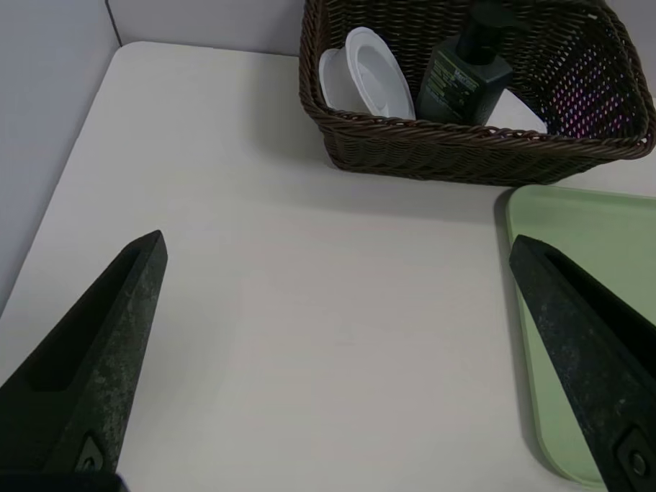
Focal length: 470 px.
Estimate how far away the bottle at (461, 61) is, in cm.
37.9
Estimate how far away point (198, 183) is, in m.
0.449
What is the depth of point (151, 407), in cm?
34.5
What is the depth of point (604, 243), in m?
0.435
